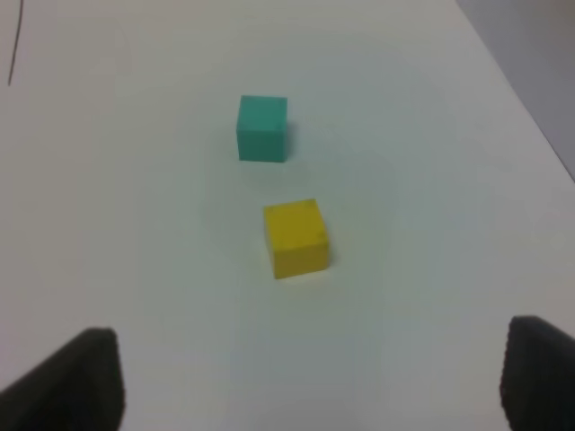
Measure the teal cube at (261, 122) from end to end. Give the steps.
Actual size: about 5.8 cm
Edges: (261, 160), (262, 96)
Size in the image = sqrt((262 - 261)^2 + (160 - 96)^2) = 64 px
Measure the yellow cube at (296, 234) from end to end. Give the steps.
Actual size: about 5.5 cm
Edges: (290, 203), (304, 273)
Size in the image = sqrt((304 - 290)^2 + (273 - 203)^2) = 71 px
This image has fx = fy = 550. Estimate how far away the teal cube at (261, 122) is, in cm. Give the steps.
Depth = focal length * actual size / size in the image = 550 * 5.8 / 64 = 49.8 cm
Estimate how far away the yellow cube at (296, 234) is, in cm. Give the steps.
Depth = focal length * actual size / size in the image = 550 * 5.5 / 71 = 42.6 cm
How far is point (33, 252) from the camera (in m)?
0.43
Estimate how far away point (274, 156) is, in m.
0.49
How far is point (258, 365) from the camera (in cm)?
37.4
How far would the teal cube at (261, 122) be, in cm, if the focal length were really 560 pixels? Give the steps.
Depth = focal length * actual size / size in the image = 560 * 5.8 / 64 = 50.8 cm
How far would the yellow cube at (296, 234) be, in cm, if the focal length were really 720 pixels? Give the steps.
Depth = focal length * actual size / size in the image = 720 * 5.5 / 71 = 55.8 cm
